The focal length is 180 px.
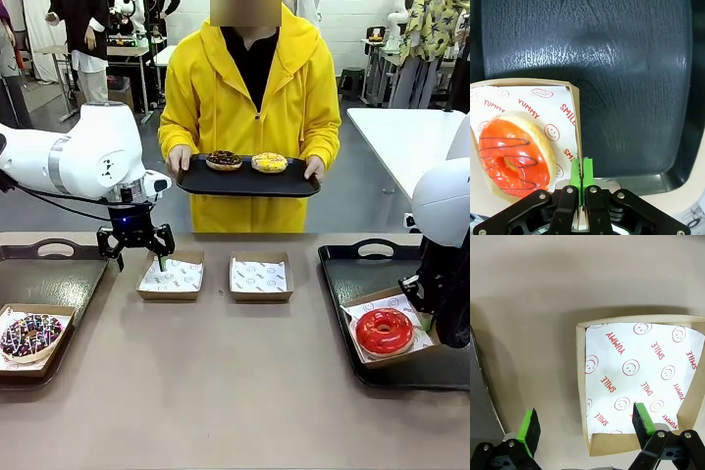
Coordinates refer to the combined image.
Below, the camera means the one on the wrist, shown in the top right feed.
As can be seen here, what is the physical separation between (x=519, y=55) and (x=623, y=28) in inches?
4.64

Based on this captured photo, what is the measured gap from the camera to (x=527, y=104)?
14.5cm

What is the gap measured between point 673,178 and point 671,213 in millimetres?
126

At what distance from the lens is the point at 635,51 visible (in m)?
0.18

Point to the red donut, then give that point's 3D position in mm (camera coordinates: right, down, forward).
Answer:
(527, 147), at (-53, 26, 148)

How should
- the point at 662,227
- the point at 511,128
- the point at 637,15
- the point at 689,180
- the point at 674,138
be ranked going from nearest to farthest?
the point at 662,227, the point at 511,128, the point at 637,15, the point at 674,138, the point at 689,180

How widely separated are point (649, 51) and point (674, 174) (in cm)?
17.9

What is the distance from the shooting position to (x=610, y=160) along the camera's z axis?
0.23 meters

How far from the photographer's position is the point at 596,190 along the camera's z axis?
9.9 cm

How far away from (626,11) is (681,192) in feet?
0.99

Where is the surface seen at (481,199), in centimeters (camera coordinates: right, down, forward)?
(-19.7, 15.3, 26.8)

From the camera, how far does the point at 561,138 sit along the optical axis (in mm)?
155

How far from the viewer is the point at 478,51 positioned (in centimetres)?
16.9

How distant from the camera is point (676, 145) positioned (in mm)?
231

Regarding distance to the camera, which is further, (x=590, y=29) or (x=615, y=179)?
(x=615, y=179)

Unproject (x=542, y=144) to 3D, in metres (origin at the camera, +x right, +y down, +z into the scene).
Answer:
(-0.039, 0.024, 0.150)

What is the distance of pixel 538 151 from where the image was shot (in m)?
0.15

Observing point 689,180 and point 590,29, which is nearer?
point 590,29
